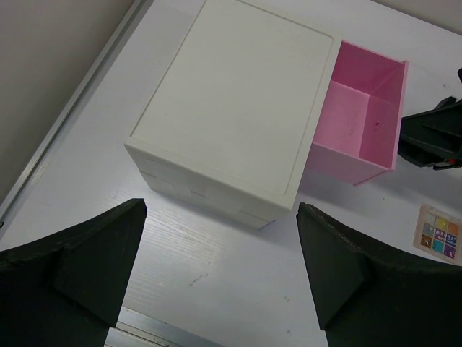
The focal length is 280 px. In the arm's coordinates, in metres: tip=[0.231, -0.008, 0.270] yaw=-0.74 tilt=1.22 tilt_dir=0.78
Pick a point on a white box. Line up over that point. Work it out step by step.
White box: at (220, 140)
Spot straight below the gripper: (202, 249)
Gap right in the picture ≈ 0.009 m
Gap up in the picture ≈ 0.089 m
Picture right, in the arm's axes = (cos(yaw), sin(yaw)) = (cos(-0.74), sin(-0.74)) = (0.738, -0.674)
Picture up, in the arm's axes = (-sin(yaw), cos(yaw)) = (0.674, 0.738)
Move = gap right × picture right + gap up × picture up = 0.009 × (0.738, -0.674) + 0.089 × (0.674, 0.738) = (0.067, 0.060) m
Target = tip + move = (0.231, -0.008) + (0.067, 0.060) = (0.298, 0.052) m
Distance to move = √(0.067² + 0.060²) = 0.090 m
Lined up to begin with (within 0.02 m)? 0.090 ≥ 0.02, so no
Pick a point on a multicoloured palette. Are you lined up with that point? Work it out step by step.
Multicoloured palette: at (437, 238)
Spot straight below the gripper: (202, 249)
Gap right in the picture ≈ 0.365 m
Gap up in the picture ≈ 0.020 m
Picture right, in the arm's axes = (cos(yaw), sin(yaw)) = (cos(-0.74), sin(-0.74)) = (0.738, -0.674)
Picture up, in the arm's axes = (-sin(yaw), cos(yaw)) = (0.674, 0.738)
Move = gap right × picture right + gap up × picture up = 0.365 × (0.738, -0.674) + 0.020 × (0.674, 0.738) = (0.283, -0.231) m
Target = tip + move = (0.231, -0.008) + (0.283, -0.231) = (0.514, -0.239) m
Distance to move = √(0.283² + (-0.231)²) = 0.365 m
Lined up (within 0.02 m)? 0.365 ≥ 0.02, so no
